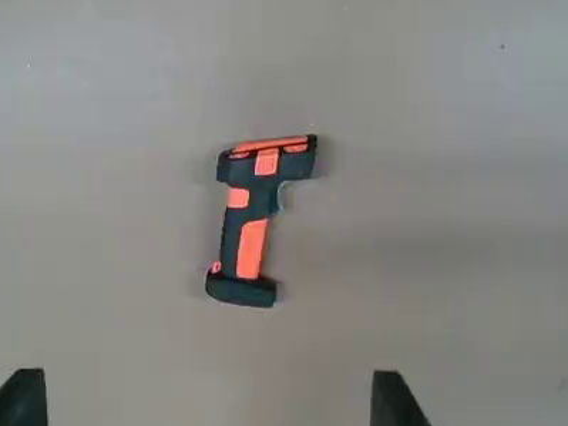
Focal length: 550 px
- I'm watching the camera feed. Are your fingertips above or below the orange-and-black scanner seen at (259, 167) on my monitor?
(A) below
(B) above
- A
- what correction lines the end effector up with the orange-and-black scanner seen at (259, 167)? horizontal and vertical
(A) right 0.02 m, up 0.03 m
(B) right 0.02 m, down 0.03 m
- A
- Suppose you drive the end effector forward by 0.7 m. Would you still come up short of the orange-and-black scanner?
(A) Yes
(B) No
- B
